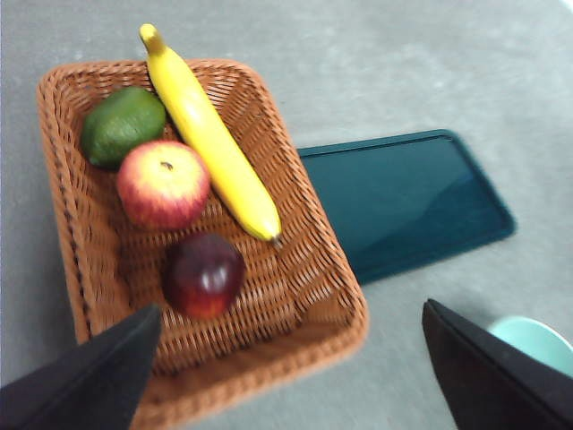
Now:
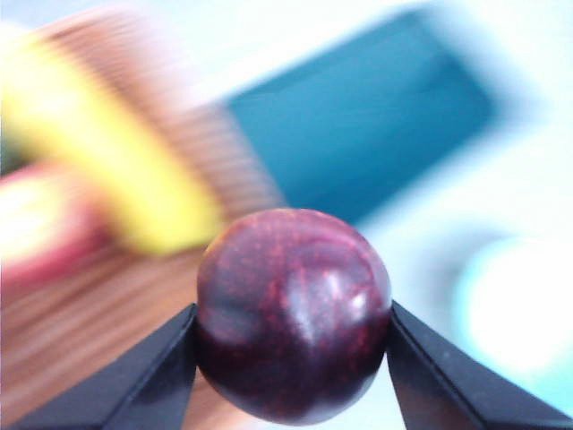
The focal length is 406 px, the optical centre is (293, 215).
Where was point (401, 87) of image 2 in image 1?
[445, 186]
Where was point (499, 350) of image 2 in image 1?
hidden
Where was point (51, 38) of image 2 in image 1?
[224, 71]
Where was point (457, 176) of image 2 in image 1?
[477, 263]
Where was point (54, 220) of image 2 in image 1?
[203, 184]
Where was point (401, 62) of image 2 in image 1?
[448, 169]
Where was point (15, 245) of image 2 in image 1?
[177, 190]
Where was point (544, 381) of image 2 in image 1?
out of view
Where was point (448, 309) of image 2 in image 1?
hidden
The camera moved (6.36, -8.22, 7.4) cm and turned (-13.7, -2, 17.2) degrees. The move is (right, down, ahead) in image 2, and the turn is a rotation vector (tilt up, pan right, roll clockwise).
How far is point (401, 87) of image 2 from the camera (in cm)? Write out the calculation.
Same point in image 1: (445, 186)
Lens distortion: small
With the camera's turn undone = (445, 186) rotated by (13.7, 2, -17.2) degrees = (439, 35)
Parallax in y = 35 - 87 = -52 px
Pixels from centre = 35 - 215 = -180 px
Depth = (focal length * move down - pixels from centre * move ahead) / parallax = (406 * (-8.22) - (-180) * 7.4) / (-52) = (-3337.32 - (-1332)) / (-52) = -2005.32 / (-52) = 38.6 cm
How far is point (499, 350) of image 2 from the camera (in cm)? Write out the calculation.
Same point in image 1: hidden, so can't triangulate
Depth: about 32.1 cm
